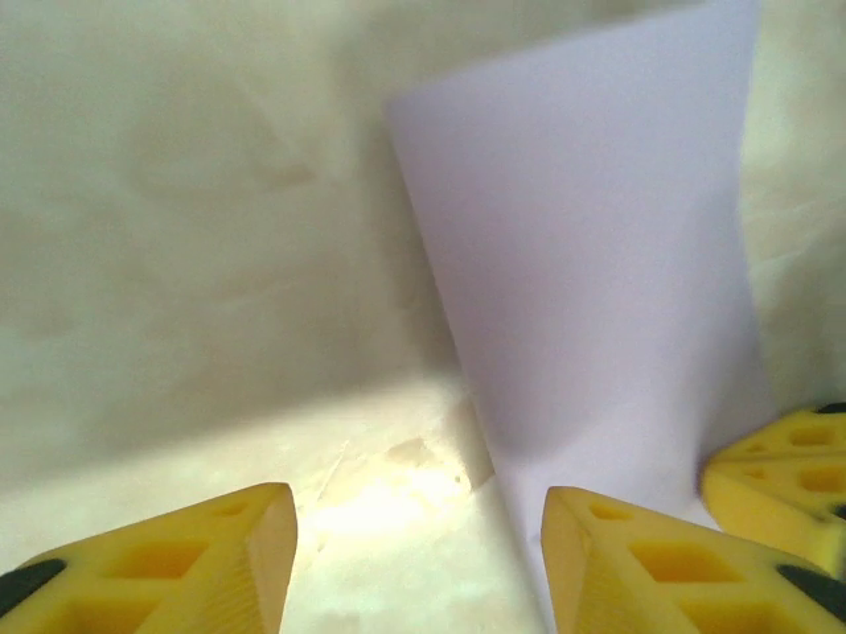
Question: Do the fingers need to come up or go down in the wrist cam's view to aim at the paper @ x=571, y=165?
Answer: up

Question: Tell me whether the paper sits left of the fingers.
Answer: no

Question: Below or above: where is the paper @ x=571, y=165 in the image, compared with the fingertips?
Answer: above

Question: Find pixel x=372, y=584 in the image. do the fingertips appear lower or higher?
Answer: higher

